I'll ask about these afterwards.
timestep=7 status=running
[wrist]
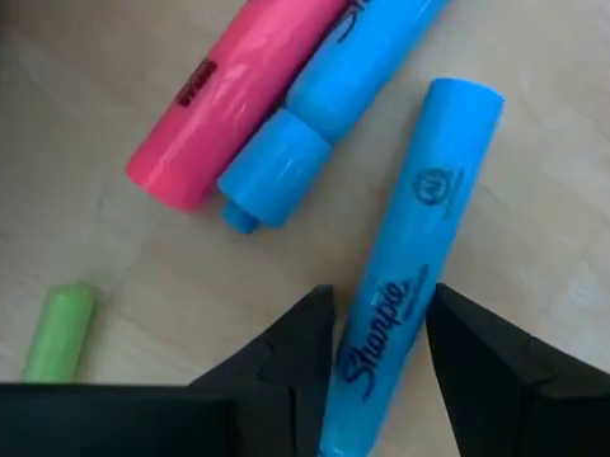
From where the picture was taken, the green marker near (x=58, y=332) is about 4.2 in away.
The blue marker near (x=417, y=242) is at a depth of 3.5 in.
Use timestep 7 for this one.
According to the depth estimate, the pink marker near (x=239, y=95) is 3.6 in from the camera.
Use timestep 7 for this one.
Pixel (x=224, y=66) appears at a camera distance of 3.6 in.
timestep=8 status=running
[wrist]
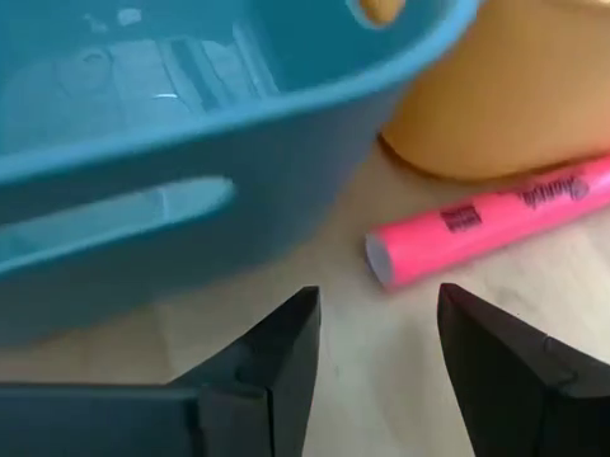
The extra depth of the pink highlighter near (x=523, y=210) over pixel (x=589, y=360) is 2.3 in.
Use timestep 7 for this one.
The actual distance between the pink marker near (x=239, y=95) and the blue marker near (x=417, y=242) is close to 2.0 in.
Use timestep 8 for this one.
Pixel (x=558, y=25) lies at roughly 2.8 in from the camera.
